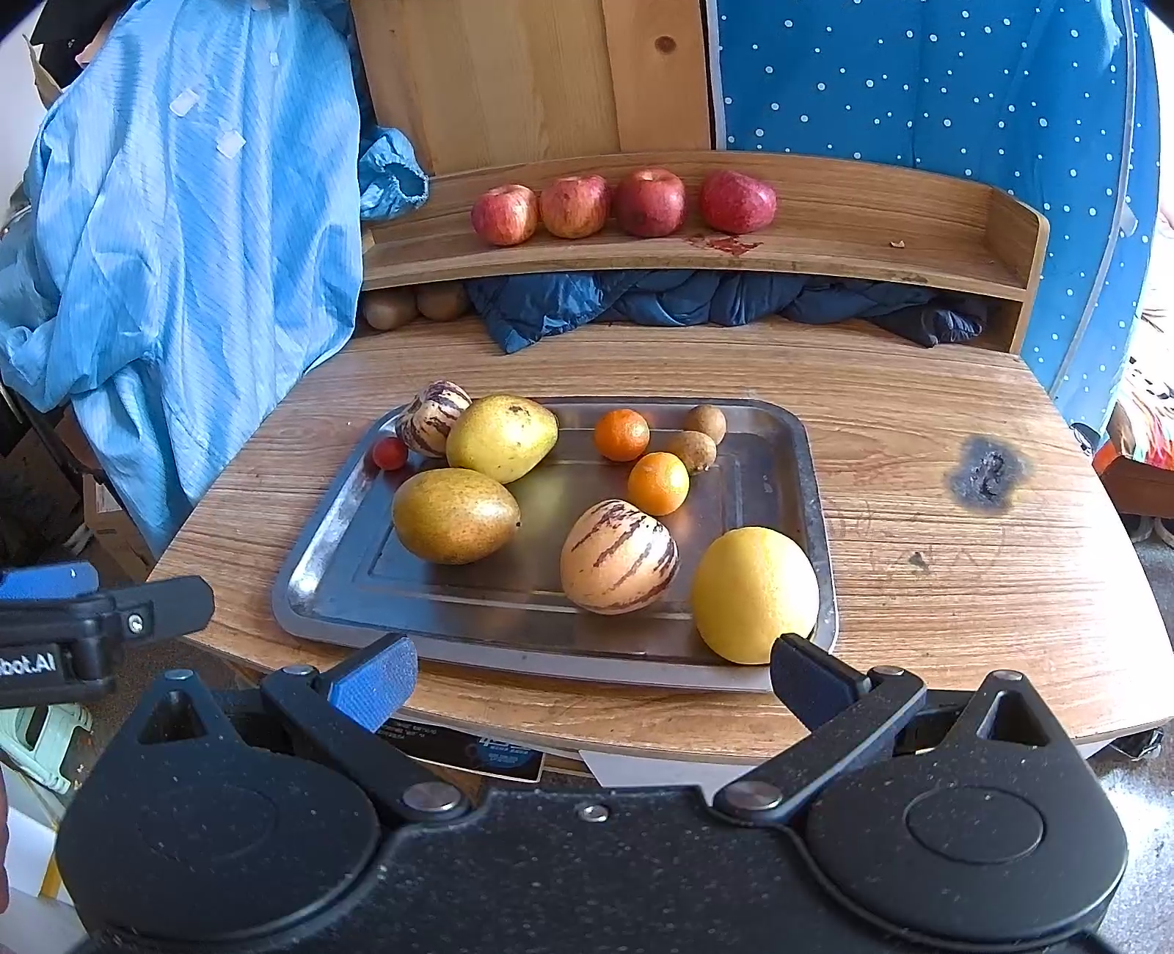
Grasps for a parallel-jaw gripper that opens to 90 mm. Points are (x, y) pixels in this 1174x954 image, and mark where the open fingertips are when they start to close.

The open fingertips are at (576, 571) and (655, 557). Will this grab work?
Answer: No

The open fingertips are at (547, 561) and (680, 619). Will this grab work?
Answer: Yes

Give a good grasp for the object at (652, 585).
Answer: [[542, 590], [698, 568]]

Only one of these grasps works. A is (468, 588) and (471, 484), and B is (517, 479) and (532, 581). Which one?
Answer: A

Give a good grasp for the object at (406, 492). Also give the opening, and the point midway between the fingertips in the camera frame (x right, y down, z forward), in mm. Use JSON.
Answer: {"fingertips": [[392, 539], [533, 526]], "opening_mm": 81, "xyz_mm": [-71, 15, 288]}

